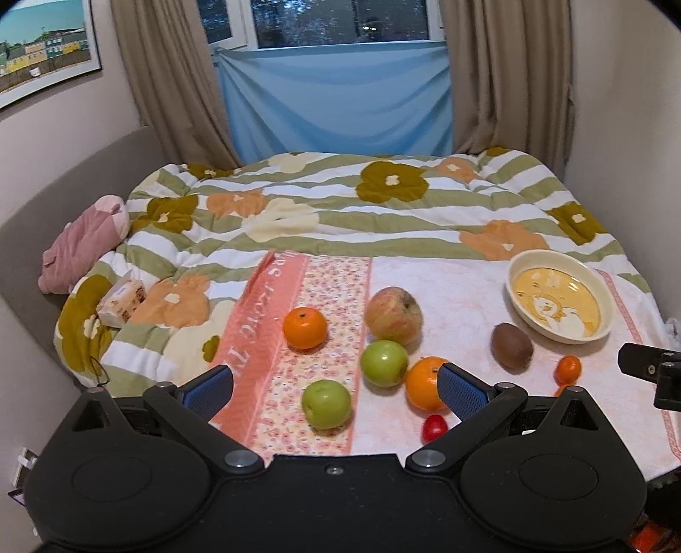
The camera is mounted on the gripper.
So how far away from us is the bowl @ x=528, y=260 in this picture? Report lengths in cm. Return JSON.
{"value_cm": 46.2}
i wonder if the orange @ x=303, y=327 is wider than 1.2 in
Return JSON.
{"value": true}
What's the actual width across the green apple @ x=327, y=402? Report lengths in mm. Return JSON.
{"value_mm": 51}
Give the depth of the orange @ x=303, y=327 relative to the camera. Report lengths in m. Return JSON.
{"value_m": 0.396}
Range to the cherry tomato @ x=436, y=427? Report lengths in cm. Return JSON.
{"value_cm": 29.4}
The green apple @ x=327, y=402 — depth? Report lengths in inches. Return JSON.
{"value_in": 12.3}
